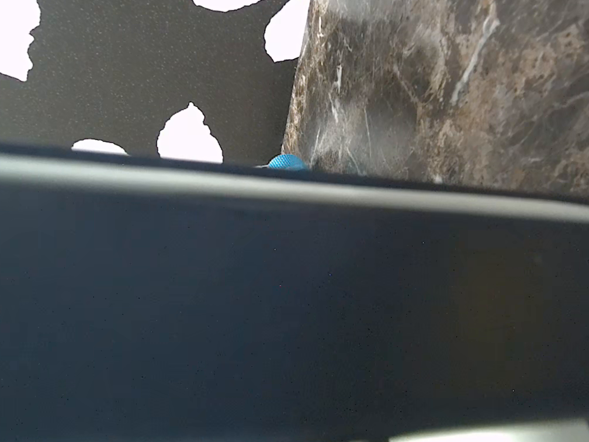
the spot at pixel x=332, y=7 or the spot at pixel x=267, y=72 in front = the spot at pixel x=332, y=7
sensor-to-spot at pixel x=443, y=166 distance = 0.198 m
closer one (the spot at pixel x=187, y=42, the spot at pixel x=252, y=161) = the spot at pixel x=187, y=42
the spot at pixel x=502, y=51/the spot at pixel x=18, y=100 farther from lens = the spot at pixel x=18, y=100
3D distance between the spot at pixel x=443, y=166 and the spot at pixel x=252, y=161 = 0.371 m
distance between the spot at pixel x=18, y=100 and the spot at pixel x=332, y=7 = 0.297 m
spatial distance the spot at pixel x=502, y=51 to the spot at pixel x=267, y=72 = 0.310 m
